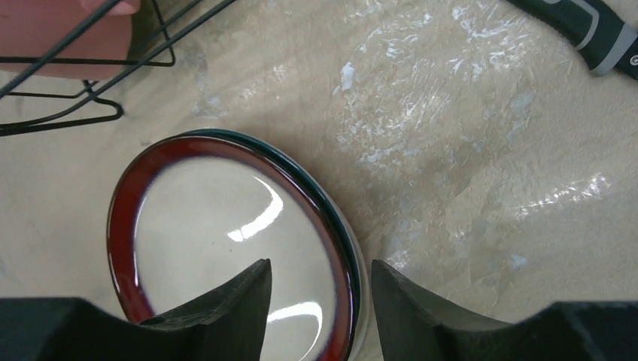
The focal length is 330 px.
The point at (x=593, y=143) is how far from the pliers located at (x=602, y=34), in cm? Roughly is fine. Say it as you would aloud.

five centimetres

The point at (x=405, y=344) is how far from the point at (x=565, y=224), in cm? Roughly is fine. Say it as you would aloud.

fifteen centimetres

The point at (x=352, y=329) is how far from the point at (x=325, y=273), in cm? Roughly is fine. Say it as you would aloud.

four centimetres

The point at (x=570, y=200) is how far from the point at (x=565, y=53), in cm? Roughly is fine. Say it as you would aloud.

seven centimetres

